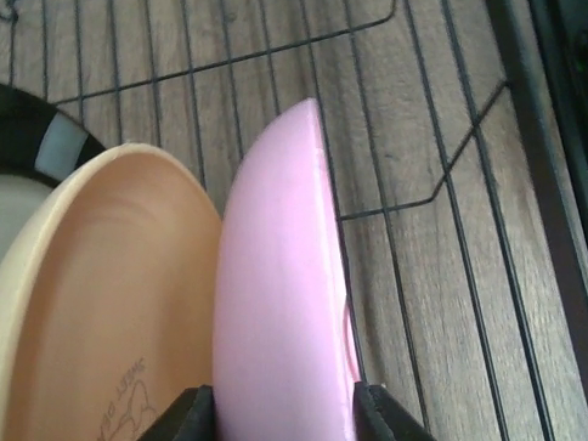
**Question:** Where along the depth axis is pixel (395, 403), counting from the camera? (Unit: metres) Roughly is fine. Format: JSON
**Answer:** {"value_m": 0.08}

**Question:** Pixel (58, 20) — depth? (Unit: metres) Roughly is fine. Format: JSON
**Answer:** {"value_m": 0.37}

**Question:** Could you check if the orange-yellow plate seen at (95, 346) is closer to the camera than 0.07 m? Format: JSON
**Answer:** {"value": false}

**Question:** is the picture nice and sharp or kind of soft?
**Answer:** it's fairly soft and a little grainy, without much fine detail.

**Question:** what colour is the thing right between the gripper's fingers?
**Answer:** it's a light pink, leaning a bit towards lilac.

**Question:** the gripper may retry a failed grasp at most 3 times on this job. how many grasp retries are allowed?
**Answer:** 3 retries

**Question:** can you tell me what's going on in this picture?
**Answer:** a gripper is at a pink dish standing on edge in a dark wire rack, next to a peach-coloured dish, with a wood-look surface underneath.

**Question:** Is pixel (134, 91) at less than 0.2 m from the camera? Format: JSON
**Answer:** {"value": false}

